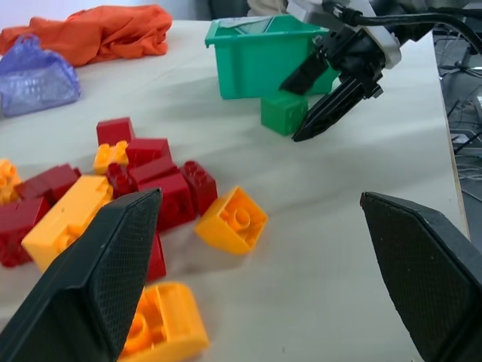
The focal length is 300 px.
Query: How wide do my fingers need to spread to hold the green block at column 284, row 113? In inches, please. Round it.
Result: 2in
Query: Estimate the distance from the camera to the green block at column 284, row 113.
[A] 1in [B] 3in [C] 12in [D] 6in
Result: C
